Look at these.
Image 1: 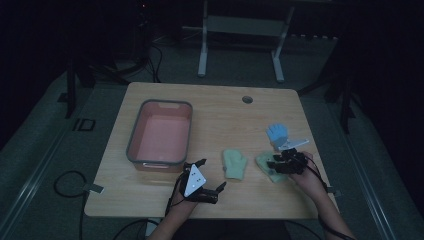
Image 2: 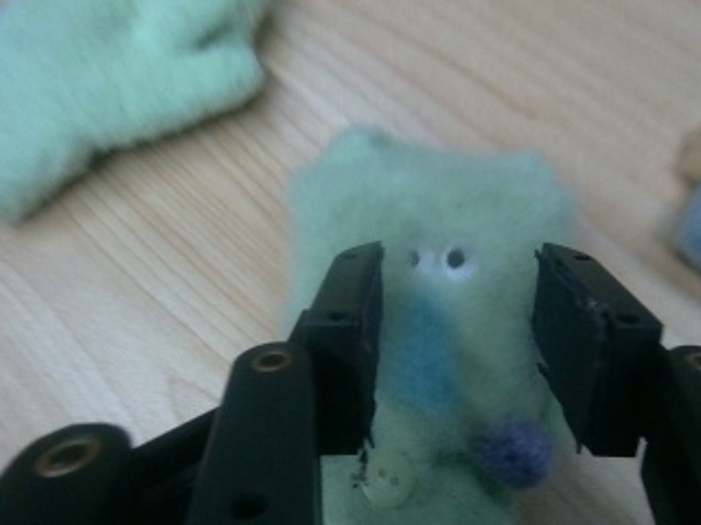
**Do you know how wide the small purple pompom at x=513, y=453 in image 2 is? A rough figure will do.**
16 mm.

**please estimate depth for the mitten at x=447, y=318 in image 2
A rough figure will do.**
107 mm.

